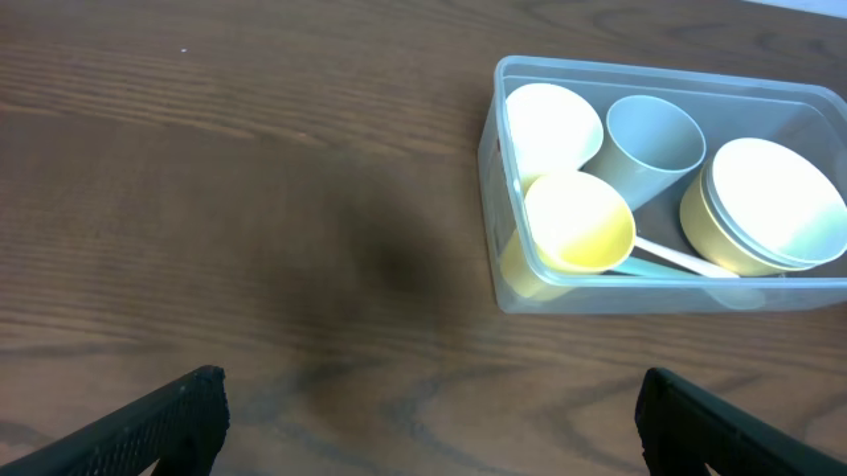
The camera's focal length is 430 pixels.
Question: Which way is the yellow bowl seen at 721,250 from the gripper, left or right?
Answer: My answer: right.

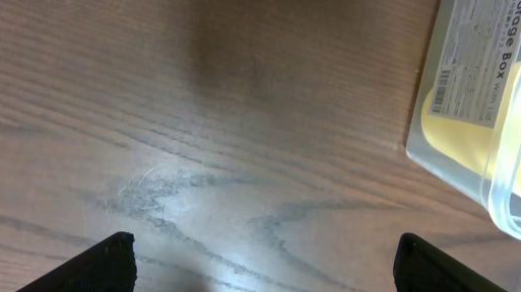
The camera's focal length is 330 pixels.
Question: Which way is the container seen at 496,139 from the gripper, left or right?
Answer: My answer: right.

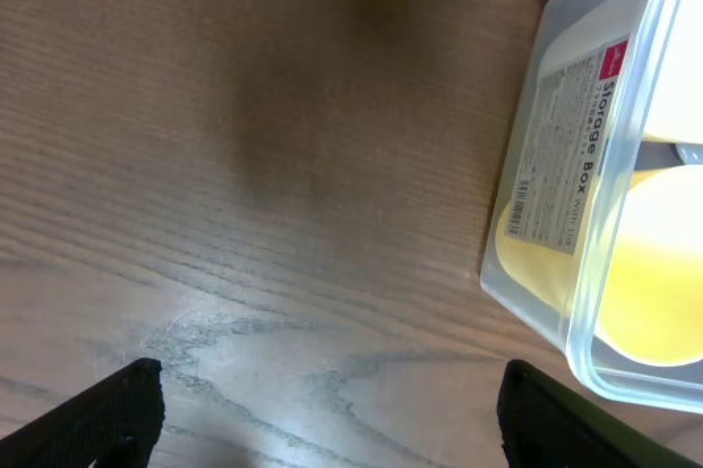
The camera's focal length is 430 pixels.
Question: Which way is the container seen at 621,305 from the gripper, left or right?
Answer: My answer: right.

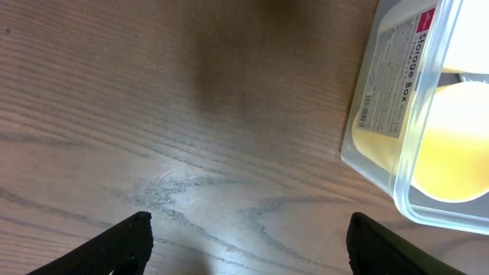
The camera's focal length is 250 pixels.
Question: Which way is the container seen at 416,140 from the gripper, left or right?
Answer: My answer: right.

